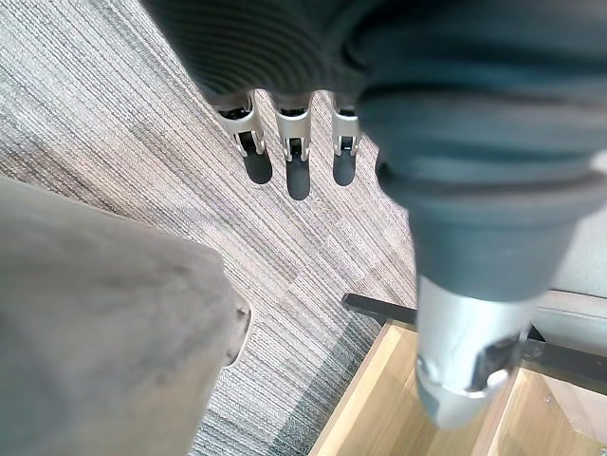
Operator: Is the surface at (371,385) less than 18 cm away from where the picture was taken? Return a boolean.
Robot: false
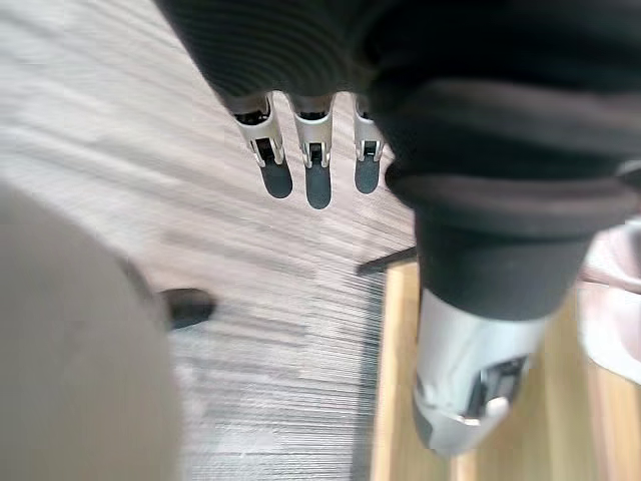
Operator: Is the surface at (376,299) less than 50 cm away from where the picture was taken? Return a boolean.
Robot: false
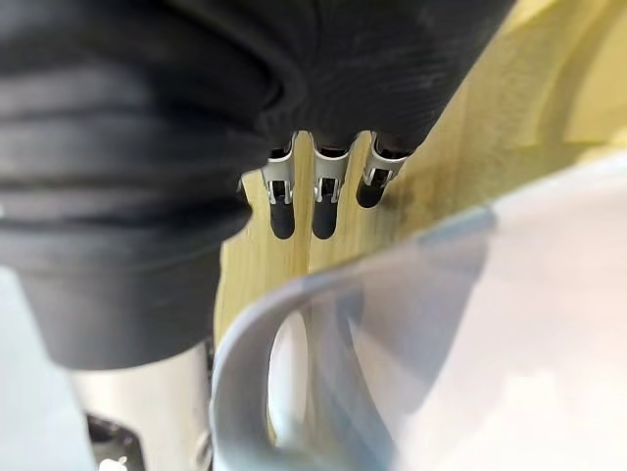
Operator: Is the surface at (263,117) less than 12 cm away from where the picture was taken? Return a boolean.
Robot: true
